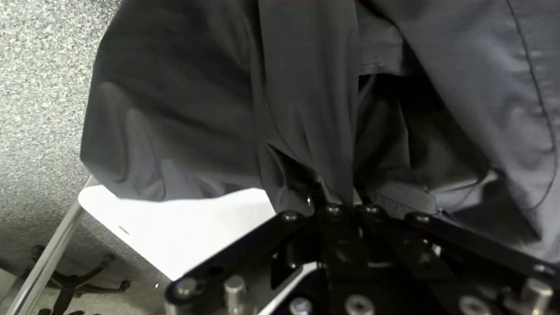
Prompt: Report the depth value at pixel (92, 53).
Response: ~3.0 ft

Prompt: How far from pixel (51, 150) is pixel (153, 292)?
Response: ~4.6 ft

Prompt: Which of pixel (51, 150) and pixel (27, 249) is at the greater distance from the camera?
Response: Pixel (27, 249)

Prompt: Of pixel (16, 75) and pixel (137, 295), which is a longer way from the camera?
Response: Pixel (137, 295)

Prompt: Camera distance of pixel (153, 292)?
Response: ~7.1 ft

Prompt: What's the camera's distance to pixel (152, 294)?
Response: ~7.2 ft

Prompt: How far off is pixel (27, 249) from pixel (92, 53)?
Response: ~4.8 ft

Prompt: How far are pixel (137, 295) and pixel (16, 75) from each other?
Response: ~5.9 ft

